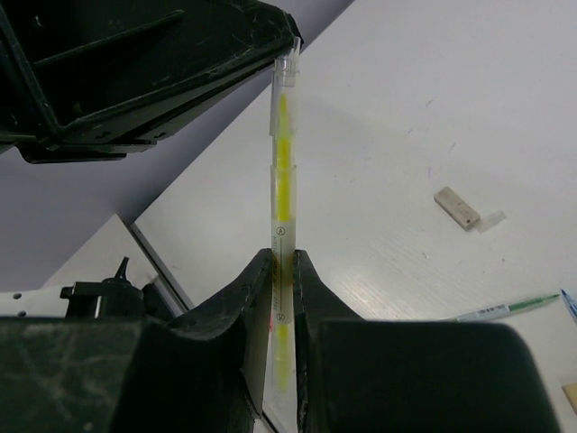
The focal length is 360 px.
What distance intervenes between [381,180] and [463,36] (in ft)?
0.920

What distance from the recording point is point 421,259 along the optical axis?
393 mm

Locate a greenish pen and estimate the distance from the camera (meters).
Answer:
[505,308], 0.337 meters

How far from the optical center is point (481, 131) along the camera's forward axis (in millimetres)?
444

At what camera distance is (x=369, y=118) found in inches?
20.80

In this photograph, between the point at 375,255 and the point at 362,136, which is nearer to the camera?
the point at 375,255

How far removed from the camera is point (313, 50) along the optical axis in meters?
0.671

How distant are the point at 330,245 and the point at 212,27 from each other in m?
0.357

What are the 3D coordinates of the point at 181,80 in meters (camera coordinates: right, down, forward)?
(-0.037, -0.043, 0.113)

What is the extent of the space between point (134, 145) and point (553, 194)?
0.410 m

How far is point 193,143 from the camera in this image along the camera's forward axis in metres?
0.680

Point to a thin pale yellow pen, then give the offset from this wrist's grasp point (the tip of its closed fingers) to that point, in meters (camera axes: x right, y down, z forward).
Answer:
(283, 153), offset (0.001, -0.041, -0.018)

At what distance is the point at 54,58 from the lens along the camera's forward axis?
10.9 centimetres

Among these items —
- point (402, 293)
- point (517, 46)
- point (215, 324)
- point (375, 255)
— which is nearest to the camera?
point (215, 324)

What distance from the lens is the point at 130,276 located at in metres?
0.550

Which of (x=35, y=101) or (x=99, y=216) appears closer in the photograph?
(x=35, y=101)

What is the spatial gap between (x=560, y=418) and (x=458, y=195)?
9.01 inches

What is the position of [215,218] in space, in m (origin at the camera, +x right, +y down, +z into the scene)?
(-0.126, 0.007, 0.549)

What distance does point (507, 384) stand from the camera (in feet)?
0.101
